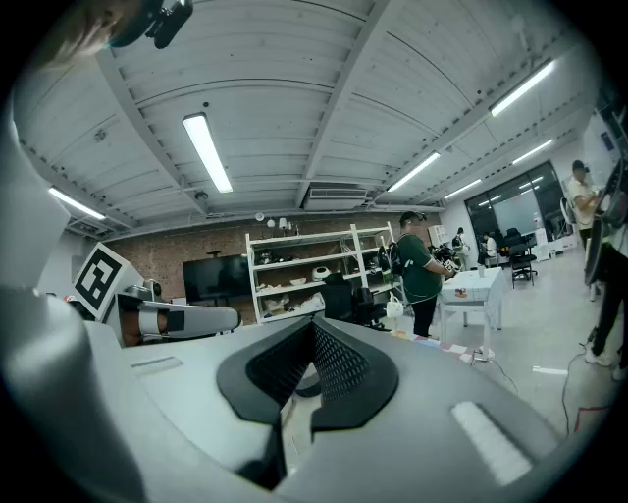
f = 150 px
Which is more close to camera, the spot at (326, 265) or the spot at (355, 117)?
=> the spot at (355, 117)
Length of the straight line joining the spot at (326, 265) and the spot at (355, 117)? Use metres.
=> 2.63 meters
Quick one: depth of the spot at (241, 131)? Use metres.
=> 1.33 meters
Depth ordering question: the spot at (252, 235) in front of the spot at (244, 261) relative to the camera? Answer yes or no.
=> no
